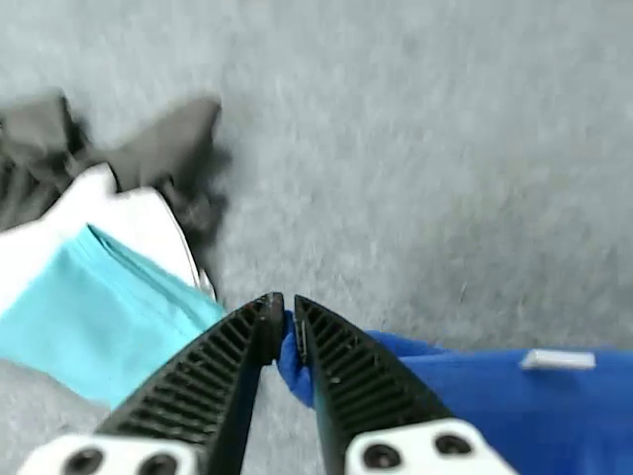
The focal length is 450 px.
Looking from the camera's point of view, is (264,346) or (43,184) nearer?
(264,346)

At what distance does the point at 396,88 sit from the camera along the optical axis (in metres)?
0.38

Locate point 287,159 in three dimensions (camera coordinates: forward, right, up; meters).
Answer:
(0.369, -0.015, 0.059)

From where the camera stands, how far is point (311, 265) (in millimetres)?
346

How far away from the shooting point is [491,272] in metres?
0.34

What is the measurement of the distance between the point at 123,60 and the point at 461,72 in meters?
0.29

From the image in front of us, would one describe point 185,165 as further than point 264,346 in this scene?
Yes

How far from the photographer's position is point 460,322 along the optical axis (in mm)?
330

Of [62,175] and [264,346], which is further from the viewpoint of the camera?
[62,175]

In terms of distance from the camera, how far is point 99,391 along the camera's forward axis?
1.003ft

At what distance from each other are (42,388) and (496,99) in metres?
0.42

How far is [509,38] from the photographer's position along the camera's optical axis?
381 mm

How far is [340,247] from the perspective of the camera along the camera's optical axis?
1.140 ft

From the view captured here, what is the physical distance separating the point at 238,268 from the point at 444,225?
0.16m

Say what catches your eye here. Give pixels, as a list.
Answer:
- blue shirt [535, 415]

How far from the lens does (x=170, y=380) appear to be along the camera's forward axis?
94 mm

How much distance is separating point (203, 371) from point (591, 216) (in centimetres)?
34.8

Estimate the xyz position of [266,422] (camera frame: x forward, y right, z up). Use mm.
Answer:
(321, -27, -135)
